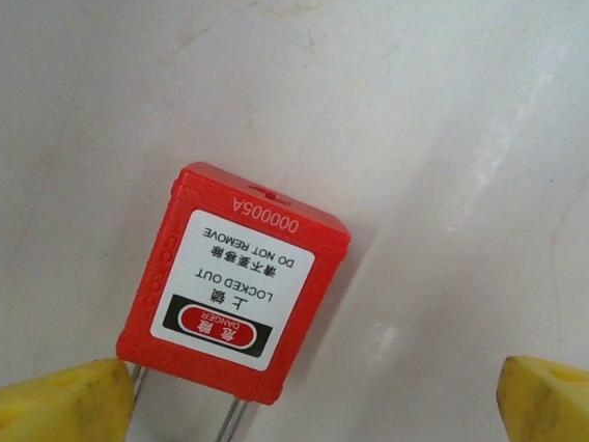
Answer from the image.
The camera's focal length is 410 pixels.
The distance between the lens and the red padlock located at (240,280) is 87 mm.
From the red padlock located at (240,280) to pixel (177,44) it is 55 mm.
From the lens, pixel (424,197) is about 105 mm away.
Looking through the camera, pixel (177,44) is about 94 mm away.
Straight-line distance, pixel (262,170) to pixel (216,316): 37 mm.
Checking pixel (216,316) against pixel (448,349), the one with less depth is pixel (216,316).
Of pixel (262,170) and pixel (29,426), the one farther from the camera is pixel (262,170).
